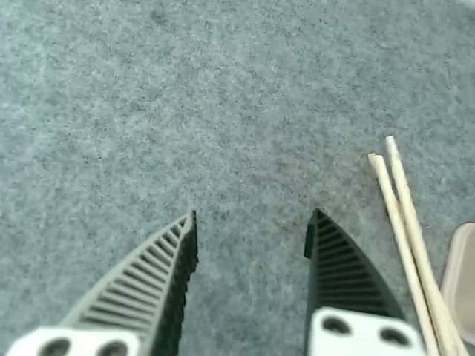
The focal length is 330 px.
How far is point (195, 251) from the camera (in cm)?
12.6
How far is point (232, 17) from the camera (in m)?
0.207
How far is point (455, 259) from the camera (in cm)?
18.9
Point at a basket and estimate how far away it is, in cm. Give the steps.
Location: (462, 282)
Edges: (457, 228), (457, 328)
Size in pixels = 328 - 228 = 100 px
True size: about 5.6 cm
Depth = focal length * true size / size in pixels = 330 * 5.6 / 100 = 18.5 cm
